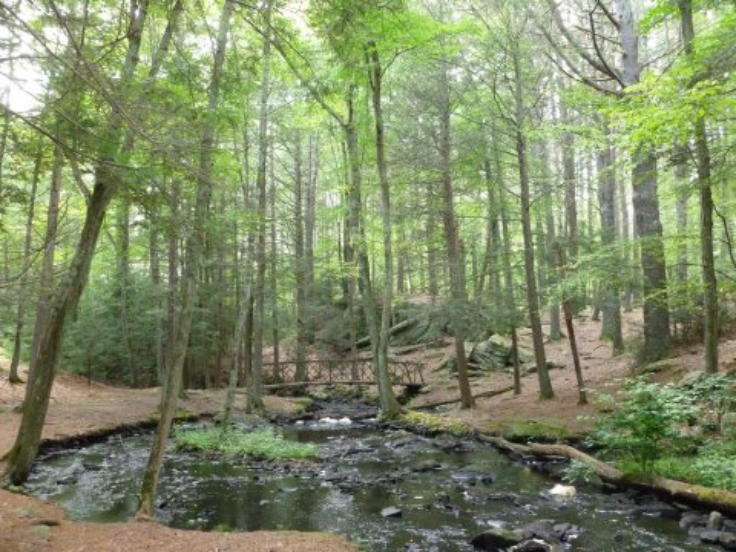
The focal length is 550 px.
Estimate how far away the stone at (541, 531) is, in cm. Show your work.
Opposite edges: (525, 529), (554, 529)
True span ≈ 32.6 cm
Span in the image = 554 − 525 = 29 px
Depth = focal length × true span / span in the image = 550 × 32.6 / 29 = 618.3 cm
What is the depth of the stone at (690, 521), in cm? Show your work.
Opposite edges: (678, 521), (705, 521)
True span ≈ 30.3 cm
Span in the image = 705 − 678 = 27 px
Depth = focal length × true span / span in the image = 550 × 30.3 / 27 = 617.2 cm
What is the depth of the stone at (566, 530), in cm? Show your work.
Opposite edges: (552, 532), (581, 532)
True span ≈ 31.7 cm
Span in the image = 581 − 552 = 29 px
Depth = focal length × true span / span in the image = 550 × 31.7 / 29 = 601.2 cm
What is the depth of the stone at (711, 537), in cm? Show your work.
Opposite edges: (699, 533), (720, 538)
True span ≈ 22.6 cm
Span in the image = √((720 − 699)² + (538 − 533)²) = 22 px
Depth = focal length × true span / span in the image = 550 × 22.6 / 22 = 565.0 cm
